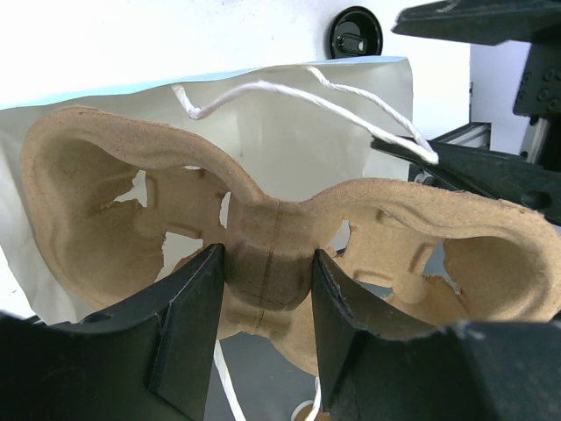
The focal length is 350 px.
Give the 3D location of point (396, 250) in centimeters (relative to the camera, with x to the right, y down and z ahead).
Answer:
(5.6, 1.7, 16.3)

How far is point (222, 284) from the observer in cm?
13.7

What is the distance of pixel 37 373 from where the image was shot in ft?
0.130

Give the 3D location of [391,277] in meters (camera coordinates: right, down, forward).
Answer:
(0.056, 0.031, 0.171)

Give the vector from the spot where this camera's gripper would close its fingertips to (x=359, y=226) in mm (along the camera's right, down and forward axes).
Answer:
(42, -12, 10)

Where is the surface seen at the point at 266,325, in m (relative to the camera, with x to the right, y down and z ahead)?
(-0.005, 0.051, 0.159)

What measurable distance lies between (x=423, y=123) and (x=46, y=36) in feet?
1.853

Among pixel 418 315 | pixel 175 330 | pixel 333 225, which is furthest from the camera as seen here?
pixel 418 315

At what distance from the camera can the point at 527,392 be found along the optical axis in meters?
0.029

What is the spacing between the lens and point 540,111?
6.80 inches

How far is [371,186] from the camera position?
0.116 m

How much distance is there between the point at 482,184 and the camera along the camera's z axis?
15.8 centimetres

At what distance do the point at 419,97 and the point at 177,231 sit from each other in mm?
559

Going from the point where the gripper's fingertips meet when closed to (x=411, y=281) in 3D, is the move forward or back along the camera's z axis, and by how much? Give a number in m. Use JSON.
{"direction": "forward", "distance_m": 0.020}

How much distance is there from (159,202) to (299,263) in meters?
0.075

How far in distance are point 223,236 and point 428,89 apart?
0.572 m

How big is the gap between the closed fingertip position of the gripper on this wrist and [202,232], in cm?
3.5

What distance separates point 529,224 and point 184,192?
0.135m

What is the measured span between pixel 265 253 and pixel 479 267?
0.091 metres

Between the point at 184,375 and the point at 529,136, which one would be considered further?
the point at 529,136

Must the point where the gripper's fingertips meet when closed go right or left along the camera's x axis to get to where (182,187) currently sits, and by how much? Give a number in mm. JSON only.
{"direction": "left", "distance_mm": 39}

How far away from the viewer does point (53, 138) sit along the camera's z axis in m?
0.131

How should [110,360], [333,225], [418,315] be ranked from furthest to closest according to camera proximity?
1. [418,315]
2. [333,225]
3. [110,360]

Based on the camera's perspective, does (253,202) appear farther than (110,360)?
Yes

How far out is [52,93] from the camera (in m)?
0.339

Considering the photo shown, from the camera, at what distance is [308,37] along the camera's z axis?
0.460m

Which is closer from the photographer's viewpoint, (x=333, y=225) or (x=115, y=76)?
(x=333, y=225)
